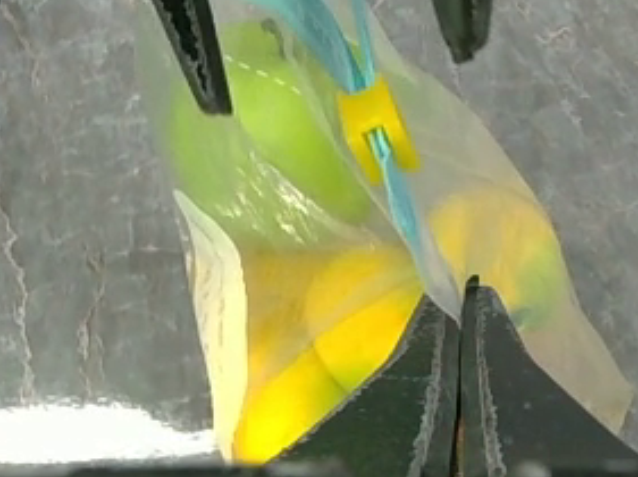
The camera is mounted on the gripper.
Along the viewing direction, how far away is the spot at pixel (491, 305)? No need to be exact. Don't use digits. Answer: One hundred thirty-five millimetres.
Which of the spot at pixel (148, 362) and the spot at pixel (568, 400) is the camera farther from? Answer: The spot at pixel (148, 362).
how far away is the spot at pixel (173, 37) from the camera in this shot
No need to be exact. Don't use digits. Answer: One hundred thirty-seven millimetres.
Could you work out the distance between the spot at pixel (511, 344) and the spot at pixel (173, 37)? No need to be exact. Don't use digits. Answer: Sixty-seven millimetres.
